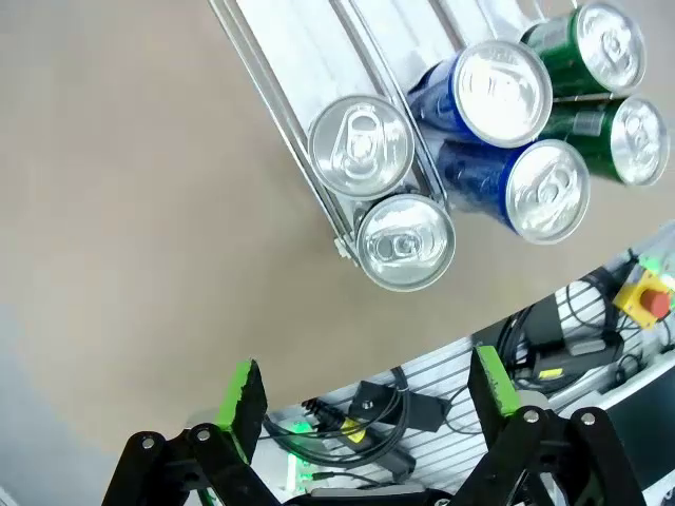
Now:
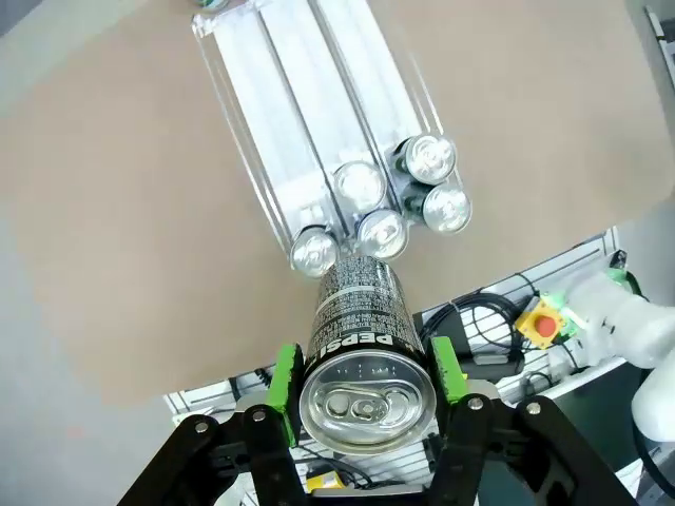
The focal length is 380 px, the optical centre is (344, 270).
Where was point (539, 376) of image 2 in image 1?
[629, 358]
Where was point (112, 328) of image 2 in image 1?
[82, 358]
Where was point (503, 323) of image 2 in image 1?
[598, 298]
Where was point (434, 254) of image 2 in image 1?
hidden
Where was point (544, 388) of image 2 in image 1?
[632, 373]
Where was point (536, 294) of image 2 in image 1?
[635, 260]
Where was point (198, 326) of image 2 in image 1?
[200, 349]
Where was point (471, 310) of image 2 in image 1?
[566, 286]
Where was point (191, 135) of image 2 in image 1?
[158, 55]
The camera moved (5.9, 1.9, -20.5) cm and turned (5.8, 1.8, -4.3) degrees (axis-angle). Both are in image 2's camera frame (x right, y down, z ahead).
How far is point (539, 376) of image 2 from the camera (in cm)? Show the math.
Match in image 1: (629, 358)
Lens distortion: too large to triangulate
Depth by eye ≈ 74.3 cm
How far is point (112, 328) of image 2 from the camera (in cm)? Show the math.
Match in image 1: (82, 358)
Lens distortion: too large to triangulate
Depth by eye ≈ 55.3 cm
